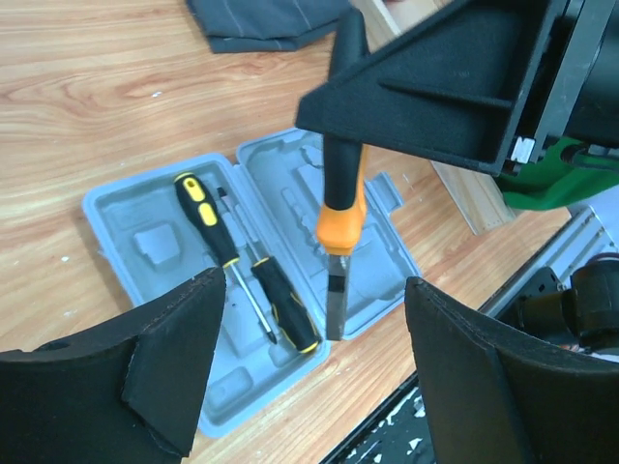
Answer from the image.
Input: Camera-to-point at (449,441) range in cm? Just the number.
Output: 9.9
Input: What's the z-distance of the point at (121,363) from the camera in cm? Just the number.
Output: 7.3
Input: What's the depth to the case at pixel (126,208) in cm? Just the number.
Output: 29.7
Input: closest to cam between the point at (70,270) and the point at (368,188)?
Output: point at (70,270)
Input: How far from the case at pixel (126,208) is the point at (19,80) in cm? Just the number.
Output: 13.3
